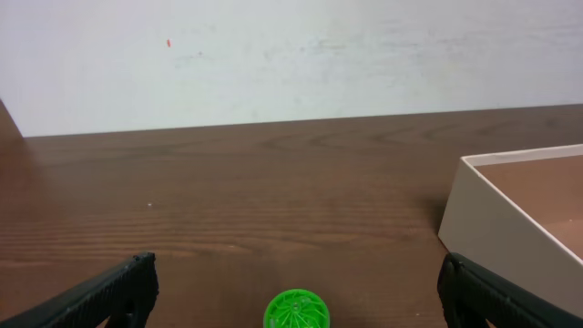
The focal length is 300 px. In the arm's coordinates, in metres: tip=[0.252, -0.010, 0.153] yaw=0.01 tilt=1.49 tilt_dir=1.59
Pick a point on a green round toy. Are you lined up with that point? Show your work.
Green round toy: at (296, 310)
Where the gripper would land if lowered vertically: below the picture
Offset right in the picture ≈ -0.002 m
Offset up in the picture ≈ 0.073 m
Picture right, in the arm's axes = (cos(yaw), sin(yaw)) = (cos(0.01), sin(0.01)) = (1.000, 0.010)
Picture up, in the arm's axes = (-sin(yaw), cos(yaw)) = (-0.010, 1.000)
Move = offset right · picture right + offset up · picture up = -0.002 · (1.000, 0.010) + 0.073 · (-0.010, 1.000) = (-0.003, 0.073) m
Goal = tip + move = (0.252, -0.010) + (-0.003, 0.073) = (0.249, 0.063) m
Distance to move = √((-0.003)² + 0.073²) = 0.073 m
Lined up (within 0.02 m)? 0.073 ≥ 0.02, so no
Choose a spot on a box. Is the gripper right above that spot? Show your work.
Box: at (511, 227)
Where the gripper would land if lowered vertically: below the picture
Offset right in the picture ≈ 0.158 m
Offset up in the picture ≈ 0.097 m
Picture right, in the arm's axes = (cos(yaw), sin(yaw)) = (cos(0.01), sin(0.01)) = (1.000, 0.010)
Picture up, in the arm's axes = (-sin(yaw), cos(yaw)) = (-0.010, 1.000)
Move = offset right · picture right + offset up · picture up = 0.158 · (1.000, 0.010) + 0.097 · (-0.010, 1.000) = (0.157, 0.099) m
Goal = tip + move = (0.252, -0.010) + (0.157, 0.099) = (0.409, 0.089) m
Distance to move = √(0.157² + 0.099²) = 0.186 m
Lined up (within 0.02 m)? 0.186 ≥ 0.02, so no
